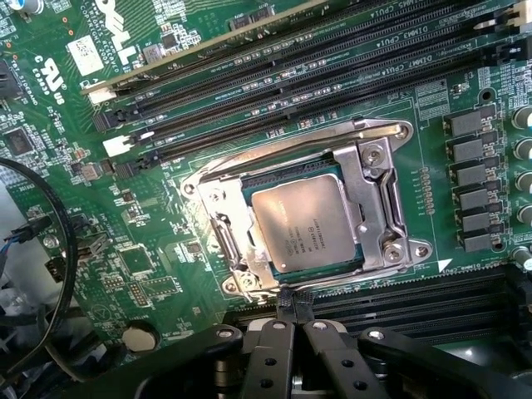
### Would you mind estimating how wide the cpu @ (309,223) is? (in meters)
0.039

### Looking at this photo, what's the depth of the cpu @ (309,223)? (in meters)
0.143

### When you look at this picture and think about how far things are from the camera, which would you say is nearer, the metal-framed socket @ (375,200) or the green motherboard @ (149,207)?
metal-framed socket

